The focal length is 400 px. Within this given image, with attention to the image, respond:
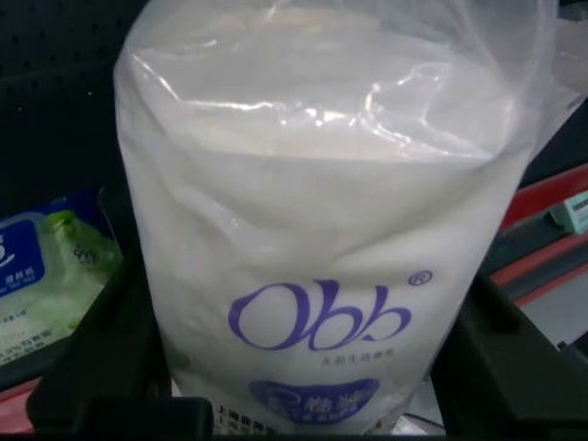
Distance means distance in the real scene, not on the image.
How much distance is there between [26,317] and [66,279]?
35 millimetres

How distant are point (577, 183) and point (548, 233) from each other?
1.788 ft

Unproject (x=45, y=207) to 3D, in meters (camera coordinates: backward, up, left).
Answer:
(-0.299, 0.010, 0.195)

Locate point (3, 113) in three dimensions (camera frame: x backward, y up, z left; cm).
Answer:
(-40.7, 11.6, 31.5)

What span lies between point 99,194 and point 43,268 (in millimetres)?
90

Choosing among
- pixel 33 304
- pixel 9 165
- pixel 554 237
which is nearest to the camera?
pixel 33 304

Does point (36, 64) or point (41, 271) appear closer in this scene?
point (41, 271)

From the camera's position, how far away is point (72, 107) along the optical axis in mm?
436

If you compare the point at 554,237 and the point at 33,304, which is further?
the point at 554,237

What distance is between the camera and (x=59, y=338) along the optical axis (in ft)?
0.903

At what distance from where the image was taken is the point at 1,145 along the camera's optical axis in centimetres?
39.8

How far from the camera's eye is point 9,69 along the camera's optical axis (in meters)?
0.390

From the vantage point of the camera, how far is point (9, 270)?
26.3 centimetres

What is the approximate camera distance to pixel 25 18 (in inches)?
14.52

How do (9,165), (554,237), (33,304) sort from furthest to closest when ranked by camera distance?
(554,237), (9,165), (33,304)

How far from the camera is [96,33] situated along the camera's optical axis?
1.359 feet

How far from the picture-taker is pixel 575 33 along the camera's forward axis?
1.022ft

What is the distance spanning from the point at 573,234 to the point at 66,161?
43.25 inches

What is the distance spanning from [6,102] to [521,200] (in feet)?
1.893

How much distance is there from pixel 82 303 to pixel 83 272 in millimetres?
21

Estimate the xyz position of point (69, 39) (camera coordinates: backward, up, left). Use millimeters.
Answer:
(-403, 190, 236)

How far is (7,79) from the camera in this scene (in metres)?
0.393

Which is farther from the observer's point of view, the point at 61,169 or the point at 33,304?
the point at 61,169
